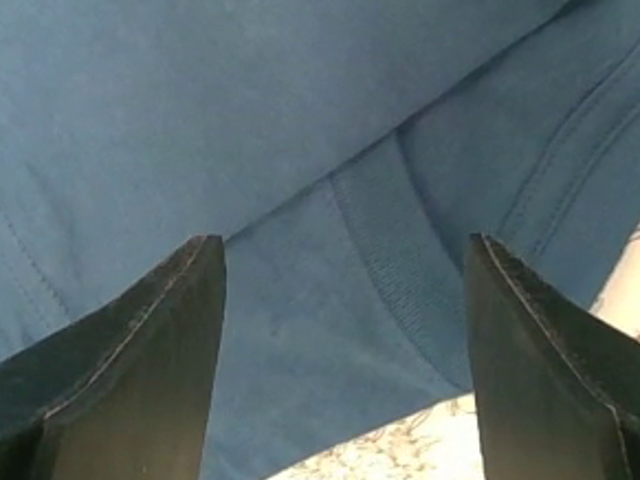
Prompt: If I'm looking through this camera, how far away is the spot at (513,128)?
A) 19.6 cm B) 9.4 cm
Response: A

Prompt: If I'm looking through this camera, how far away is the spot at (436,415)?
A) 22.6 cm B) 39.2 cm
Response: A

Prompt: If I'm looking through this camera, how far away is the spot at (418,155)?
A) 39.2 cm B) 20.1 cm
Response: B

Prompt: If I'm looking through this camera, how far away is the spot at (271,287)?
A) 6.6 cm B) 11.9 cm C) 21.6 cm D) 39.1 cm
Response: C

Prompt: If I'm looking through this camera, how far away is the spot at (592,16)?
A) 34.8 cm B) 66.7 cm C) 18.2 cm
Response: C

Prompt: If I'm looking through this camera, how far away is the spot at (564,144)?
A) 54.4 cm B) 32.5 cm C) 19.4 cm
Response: C

